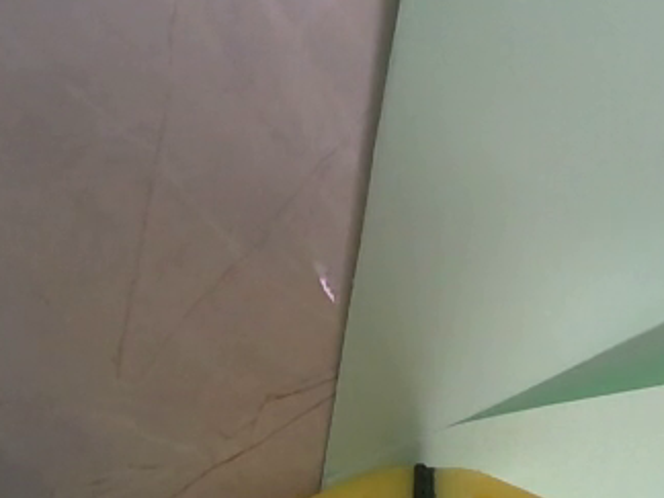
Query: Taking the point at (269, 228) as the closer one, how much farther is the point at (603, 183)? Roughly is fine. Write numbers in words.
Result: Twenty-two millimetres
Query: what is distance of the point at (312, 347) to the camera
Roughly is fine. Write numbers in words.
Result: Seventy-nine millimetres
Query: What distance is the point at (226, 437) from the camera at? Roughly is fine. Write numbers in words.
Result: Seventy-eight millimetres
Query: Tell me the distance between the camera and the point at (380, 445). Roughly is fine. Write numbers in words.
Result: Ninety millimetres
